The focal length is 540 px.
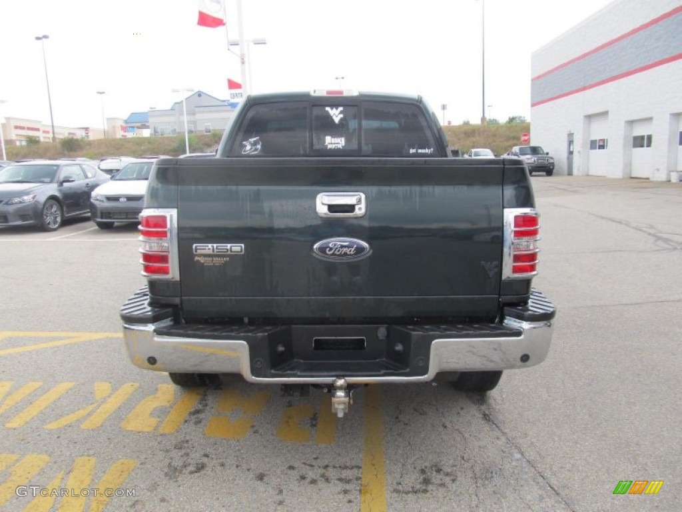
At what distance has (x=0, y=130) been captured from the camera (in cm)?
3653

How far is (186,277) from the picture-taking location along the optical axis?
2861mm

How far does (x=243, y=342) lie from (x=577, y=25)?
33178 mm

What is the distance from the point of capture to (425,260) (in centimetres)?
285

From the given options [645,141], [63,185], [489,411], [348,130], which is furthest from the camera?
[645,141]

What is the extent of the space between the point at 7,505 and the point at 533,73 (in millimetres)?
40080

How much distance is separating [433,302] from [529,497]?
3.59 ft

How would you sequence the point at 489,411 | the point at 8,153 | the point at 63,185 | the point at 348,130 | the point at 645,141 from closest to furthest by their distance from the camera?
1. the point at 489,411
2. the point at 348,130
3. the point at 63,185
4. the point at 645,141
5. the point at 8,153

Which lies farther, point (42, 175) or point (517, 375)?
point (42, 175)

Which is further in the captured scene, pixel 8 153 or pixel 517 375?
pixel 8 153

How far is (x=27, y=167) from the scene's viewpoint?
13266 millimetres

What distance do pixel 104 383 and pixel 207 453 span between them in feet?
4.75

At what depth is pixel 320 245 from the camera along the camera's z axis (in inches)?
110

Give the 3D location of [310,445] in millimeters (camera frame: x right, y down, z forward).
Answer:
(-188, 1150, 3271)

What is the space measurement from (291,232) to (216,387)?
71.7 inches

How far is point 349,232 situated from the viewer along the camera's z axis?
9.20 ft

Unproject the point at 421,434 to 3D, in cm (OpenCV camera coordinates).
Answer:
(51, 113, 342)

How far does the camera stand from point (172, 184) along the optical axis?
280 centimetres

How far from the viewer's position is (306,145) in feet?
14.8

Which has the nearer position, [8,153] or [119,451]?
[119,451]

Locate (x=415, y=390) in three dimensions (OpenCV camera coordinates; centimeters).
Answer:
(56, 101, 407)

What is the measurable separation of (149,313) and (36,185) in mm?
11497

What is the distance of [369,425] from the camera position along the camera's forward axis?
11.6 ft
